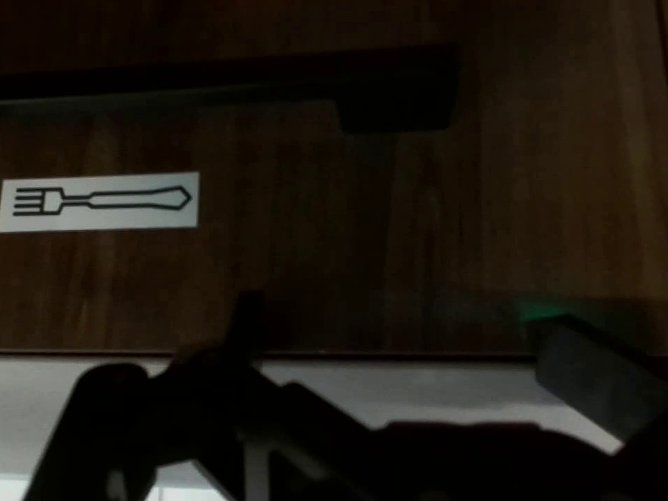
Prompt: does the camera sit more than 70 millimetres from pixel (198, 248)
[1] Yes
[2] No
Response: [1] Yes

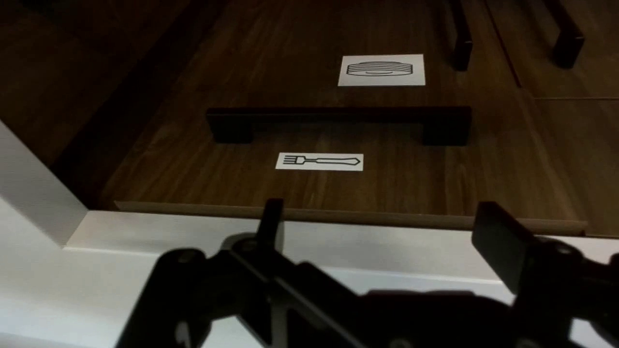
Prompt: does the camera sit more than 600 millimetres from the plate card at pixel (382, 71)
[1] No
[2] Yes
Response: [1] No

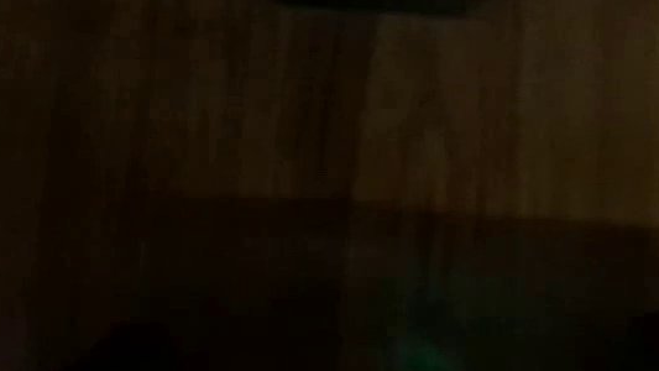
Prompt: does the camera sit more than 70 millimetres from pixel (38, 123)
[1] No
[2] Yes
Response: [2] Yes

